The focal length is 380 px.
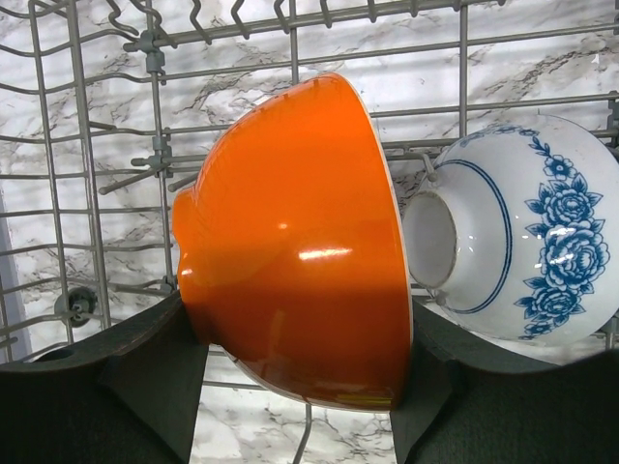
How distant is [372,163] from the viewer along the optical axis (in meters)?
0.096

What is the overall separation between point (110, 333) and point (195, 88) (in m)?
0.272

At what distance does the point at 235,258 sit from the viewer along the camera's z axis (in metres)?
0.102

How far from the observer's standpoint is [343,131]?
99mm

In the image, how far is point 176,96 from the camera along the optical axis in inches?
12.50

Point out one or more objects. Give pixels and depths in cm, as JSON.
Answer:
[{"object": "dish rack", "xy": [156, 145], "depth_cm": 28.3}, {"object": "blue-patterned white bowl", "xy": [532, 233], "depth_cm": 14.8}, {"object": "orange bowl", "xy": [291, 243], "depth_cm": 9.6}]

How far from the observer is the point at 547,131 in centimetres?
16.3

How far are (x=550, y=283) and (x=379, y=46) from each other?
21.0 cm

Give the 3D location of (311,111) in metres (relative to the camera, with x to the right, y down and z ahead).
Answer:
(0.000, -0.034, 0.104)

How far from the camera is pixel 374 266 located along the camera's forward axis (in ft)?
0.307

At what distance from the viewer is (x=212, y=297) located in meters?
0.107

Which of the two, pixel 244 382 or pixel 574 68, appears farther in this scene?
pixel 244 382

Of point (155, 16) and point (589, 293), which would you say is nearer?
point (589, 293)

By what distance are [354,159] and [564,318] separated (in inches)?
4.90

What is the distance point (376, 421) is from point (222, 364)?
0.140m

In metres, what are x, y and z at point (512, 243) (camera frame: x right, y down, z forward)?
(0.081, 0.003, 0.152)

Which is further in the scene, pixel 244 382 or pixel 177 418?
pixel 244 382

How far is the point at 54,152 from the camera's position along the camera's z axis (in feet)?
1.146
